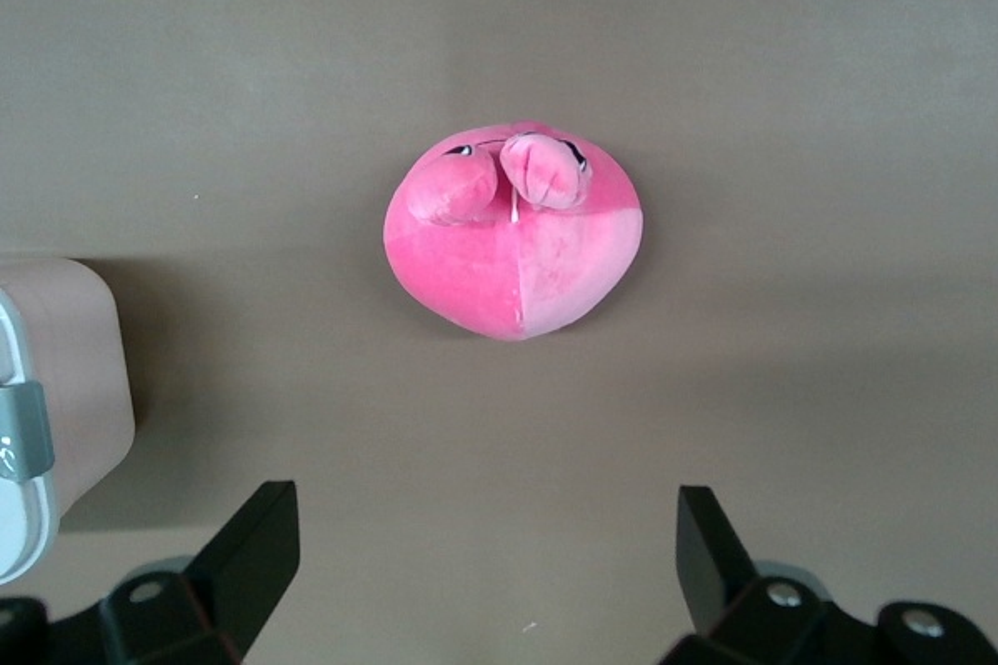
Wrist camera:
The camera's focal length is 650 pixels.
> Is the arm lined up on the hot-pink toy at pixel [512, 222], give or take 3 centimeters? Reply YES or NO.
NO.
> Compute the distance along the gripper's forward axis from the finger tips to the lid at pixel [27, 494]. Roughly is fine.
Approx. 26 centimeters.
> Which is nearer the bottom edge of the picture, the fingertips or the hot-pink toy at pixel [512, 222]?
The fingertips.
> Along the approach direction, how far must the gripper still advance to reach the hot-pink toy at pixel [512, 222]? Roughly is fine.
Approx. 24 centimeters.
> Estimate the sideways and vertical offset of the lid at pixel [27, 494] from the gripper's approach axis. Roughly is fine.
Left by 33 centimeters; down by 12 centimeters.
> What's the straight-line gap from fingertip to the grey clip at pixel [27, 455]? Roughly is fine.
Approx. 42 centimeters.
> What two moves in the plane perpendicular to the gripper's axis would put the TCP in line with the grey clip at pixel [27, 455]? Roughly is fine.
Left by 32 centimeters; down by 9 centimeters.
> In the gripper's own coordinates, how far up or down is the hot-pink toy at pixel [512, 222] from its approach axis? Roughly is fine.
Up by 6 centimeters.
